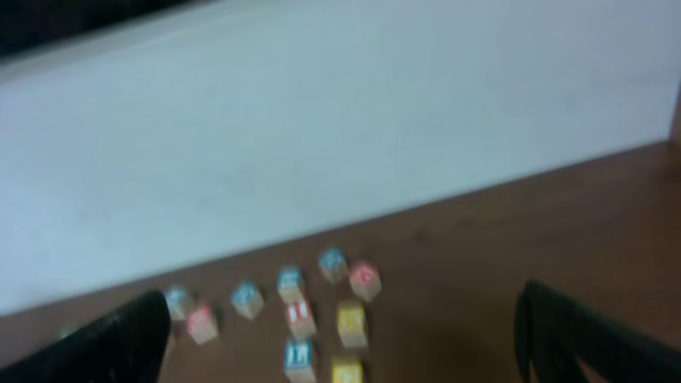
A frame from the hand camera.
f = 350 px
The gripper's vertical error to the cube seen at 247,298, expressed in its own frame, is 26 centimeters down.
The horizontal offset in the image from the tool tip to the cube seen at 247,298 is 13 centimeters left.
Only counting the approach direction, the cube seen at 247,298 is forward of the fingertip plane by 30 centimeters.
